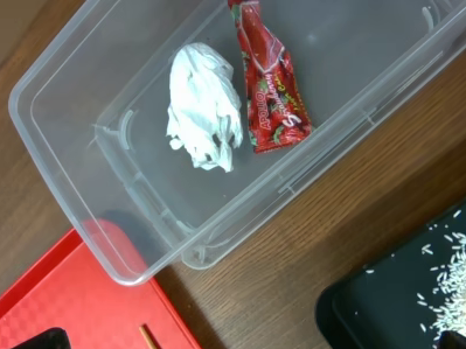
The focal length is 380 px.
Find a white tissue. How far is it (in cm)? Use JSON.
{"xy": [204, 100], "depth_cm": 31.6}
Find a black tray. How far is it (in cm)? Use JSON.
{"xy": [370, 315], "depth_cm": 30.6}
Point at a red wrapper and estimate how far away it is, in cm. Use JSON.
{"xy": [280, 127], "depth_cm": 30.3}
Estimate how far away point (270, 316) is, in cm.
33.2
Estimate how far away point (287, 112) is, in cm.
30.1
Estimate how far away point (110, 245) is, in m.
0.272
